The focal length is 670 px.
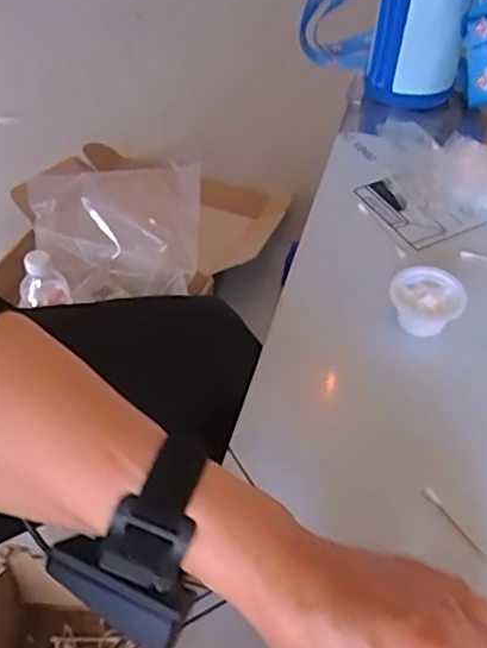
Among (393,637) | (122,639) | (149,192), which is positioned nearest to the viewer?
(393,637)

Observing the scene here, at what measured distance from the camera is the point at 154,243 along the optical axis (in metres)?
1.066

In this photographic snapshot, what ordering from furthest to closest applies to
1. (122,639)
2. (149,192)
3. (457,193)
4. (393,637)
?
(149,192), (122,639), (457,193), (393,637)

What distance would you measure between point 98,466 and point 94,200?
0.867 m

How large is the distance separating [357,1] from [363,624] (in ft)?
2.268

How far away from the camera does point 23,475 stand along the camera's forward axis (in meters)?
0.293

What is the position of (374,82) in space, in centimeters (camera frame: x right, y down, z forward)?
(13.9, -25.6, 70.7)

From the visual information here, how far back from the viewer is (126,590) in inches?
12.44

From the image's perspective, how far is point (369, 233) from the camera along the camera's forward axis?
22.26 inches

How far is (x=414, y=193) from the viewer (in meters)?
0.598

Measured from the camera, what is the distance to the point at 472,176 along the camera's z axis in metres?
0.595

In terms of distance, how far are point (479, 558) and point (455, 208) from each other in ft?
1.052

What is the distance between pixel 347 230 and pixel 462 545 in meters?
0.284

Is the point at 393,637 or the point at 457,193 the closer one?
the point at 393,637

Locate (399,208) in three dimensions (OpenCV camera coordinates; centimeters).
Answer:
(13.6, -10.1, 58.2)

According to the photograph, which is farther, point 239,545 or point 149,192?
point 149,192

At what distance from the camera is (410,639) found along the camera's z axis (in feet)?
0.905

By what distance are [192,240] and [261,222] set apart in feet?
0.818

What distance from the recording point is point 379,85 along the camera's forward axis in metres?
0.702

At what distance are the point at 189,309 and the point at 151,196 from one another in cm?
67.6

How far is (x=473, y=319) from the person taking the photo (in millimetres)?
496

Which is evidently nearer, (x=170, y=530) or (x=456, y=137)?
(x=170, y=530)

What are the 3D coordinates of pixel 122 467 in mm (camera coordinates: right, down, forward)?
(-52, 62, 293)
